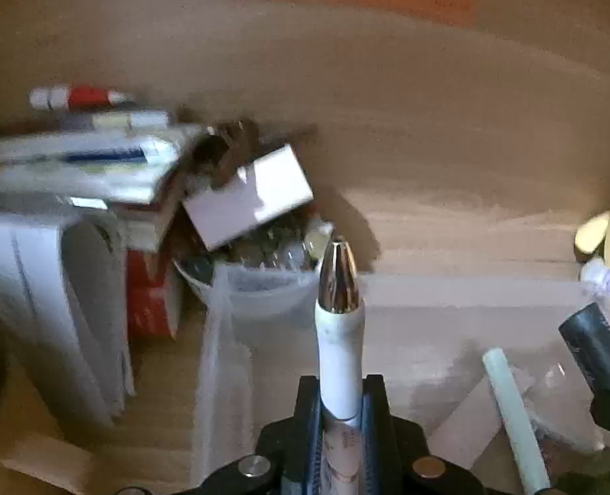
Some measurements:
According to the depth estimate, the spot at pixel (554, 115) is 293 millimeters from the camera.
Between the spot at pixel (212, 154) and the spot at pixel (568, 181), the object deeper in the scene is the spot at pixel (568, 181).
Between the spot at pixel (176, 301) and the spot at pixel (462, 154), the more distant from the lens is the spot at pixel (462, 154).
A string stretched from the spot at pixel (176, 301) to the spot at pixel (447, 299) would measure 175 millimeters.
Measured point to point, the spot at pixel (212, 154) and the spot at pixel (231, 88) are 56 millimeters apart.
